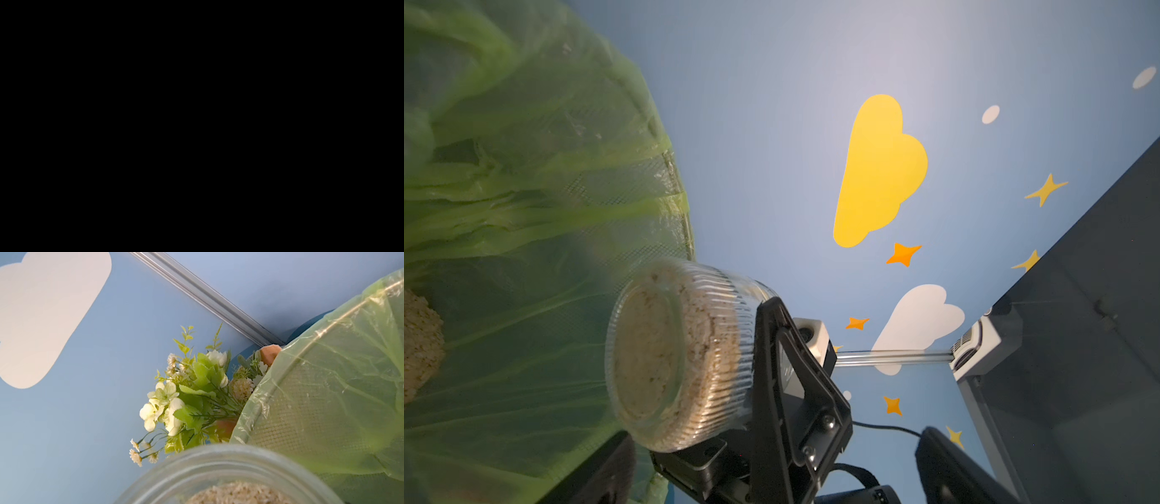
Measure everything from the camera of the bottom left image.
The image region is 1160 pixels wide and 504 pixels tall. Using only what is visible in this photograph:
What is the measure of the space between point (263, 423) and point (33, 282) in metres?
0.502

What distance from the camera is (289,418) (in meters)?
0.203

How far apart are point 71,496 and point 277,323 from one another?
565 millimetres

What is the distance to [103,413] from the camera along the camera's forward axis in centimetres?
52.5

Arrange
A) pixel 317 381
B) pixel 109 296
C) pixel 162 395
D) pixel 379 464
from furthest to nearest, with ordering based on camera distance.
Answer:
pixel 109 296
pixel 162 395
pixel 379 464
pixel 317 381

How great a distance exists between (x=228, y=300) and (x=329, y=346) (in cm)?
44.6

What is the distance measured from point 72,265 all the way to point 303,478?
56.8 cm

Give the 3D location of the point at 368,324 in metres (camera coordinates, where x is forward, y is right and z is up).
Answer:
(0.159, 0.114, 0.034)

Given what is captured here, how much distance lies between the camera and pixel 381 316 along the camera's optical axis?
152 millimetres

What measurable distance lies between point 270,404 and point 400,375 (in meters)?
0.096

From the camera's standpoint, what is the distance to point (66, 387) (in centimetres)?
50.2

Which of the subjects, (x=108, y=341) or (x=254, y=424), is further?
(x=108, y=341)

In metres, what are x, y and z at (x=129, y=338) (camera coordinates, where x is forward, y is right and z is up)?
(0.543, -0.153, 0.080)

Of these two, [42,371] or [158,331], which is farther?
[158,331]

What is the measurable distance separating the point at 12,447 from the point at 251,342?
548 millimetres

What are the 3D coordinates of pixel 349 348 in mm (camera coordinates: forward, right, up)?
(173, 110, 20)

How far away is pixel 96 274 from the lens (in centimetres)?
52.3

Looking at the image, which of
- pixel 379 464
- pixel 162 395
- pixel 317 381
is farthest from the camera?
pixel 162 395

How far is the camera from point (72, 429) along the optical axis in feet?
1.659

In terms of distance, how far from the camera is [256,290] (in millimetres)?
514

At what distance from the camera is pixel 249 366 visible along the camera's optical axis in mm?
455

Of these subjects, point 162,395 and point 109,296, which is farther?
point 109,296

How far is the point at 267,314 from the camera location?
0.573 meters
